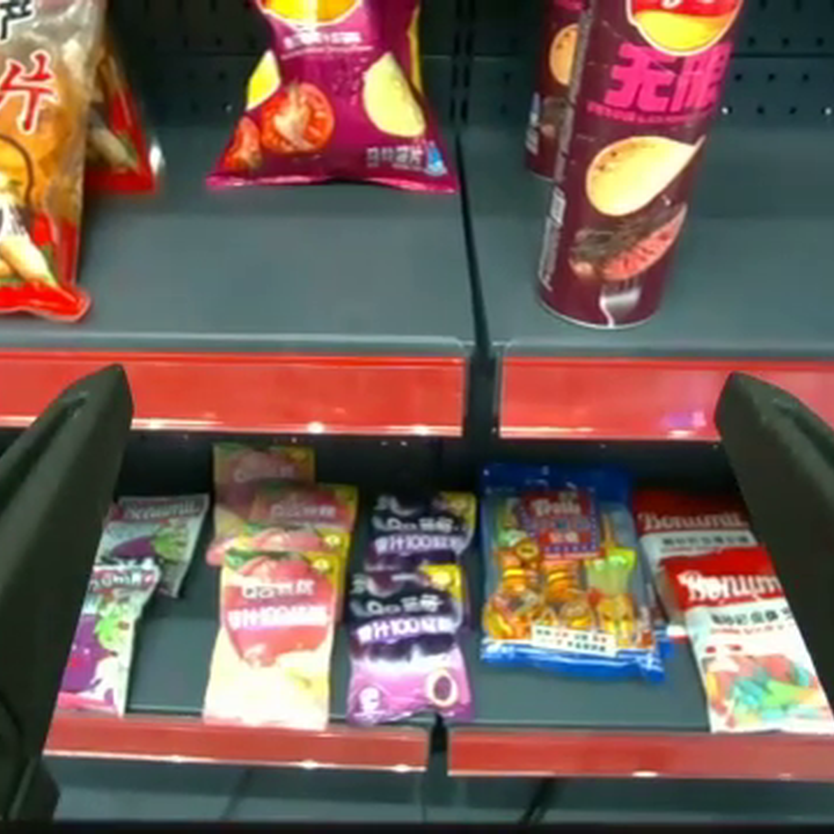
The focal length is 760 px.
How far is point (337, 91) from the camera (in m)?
0.471
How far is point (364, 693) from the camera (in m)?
0.662
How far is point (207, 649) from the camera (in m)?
0.707
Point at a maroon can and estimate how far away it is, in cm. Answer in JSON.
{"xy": [654, 42], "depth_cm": 30.6}
